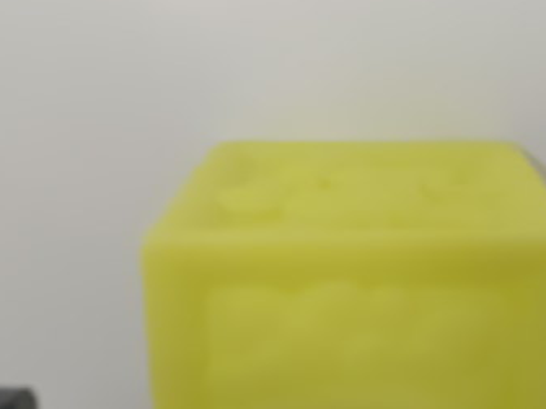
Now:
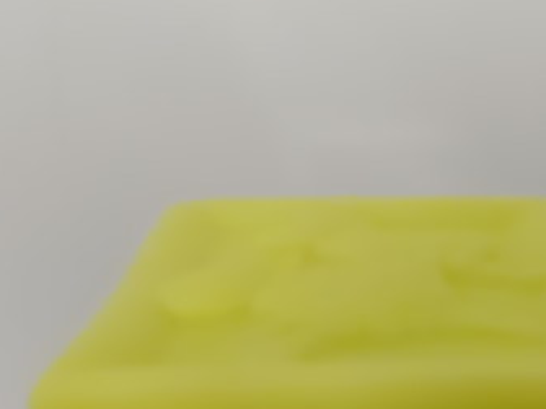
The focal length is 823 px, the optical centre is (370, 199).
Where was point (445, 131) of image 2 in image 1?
hidden
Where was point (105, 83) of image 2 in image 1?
[10, 130]
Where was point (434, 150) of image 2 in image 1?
hidden
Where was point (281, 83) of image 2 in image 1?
[254, 129]
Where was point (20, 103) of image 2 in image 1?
out of view
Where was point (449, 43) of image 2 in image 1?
[487, 72]
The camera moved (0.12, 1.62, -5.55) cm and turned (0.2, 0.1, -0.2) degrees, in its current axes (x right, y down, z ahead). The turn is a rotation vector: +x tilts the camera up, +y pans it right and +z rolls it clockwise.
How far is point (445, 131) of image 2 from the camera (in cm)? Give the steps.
Same point in image 1: hidden, so can't triangulate
Depth by eye ≈ 20.3 cm
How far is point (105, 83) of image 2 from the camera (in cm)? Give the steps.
Same point in image 1: (10, 130)
Lens distortion: small
With the camera's turn undone = (10, 130) rotated by (-0.2, -0.1, 0.2) degrees = (9, 132)
Shift in x = 9 - 105 = -96 px
Pixels from centre = 9 - 370 = -361 px
Depth = (focal length · move right - pixels from centre · move ahead) / shift = (823 · 0.12 - (-361) · (-5.55)) / (-96) = (98.76 - 2003.55) / (-96) = -1904.79 / (-96) = 19.8 cm
